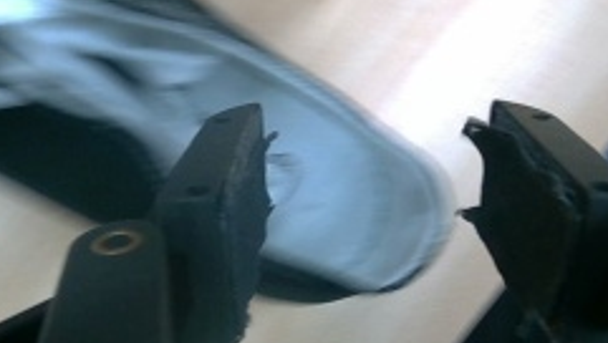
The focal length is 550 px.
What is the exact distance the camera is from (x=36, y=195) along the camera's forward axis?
0.189 metres

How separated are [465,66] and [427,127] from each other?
0.028 meters

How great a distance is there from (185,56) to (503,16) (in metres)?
0.122

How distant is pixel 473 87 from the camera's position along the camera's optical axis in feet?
0.679

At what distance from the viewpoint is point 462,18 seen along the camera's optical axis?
0.673ft

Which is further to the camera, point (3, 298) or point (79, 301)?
point (3, 298)

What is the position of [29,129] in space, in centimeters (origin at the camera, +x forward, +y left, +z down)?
(18.0, 8.7, -1.3)

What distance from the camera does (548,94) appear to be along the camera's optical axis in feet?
0.693

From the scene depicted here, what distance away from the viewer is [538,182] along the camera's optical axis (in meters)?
0.086

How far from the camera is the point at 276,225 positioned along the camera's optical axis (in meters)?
0.194

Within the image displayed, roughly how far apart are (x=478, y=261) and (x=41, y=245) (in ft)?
0.519

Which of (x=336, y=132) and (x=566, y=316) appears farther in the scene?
(x=336, y=132)

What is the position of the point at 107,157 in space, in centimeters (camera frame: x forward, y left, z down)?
(18.4, 6.4, -0.5)

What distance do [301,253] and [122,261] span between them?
12.8 centimetres

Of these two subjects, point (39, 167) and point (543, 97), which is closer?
point (39, 167)

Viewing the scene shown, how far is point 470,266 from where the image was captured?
211 mm

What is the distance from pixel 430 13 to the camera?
8.00 inches

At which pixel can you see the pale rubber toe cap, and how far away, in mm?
(362, 200), 198 mm
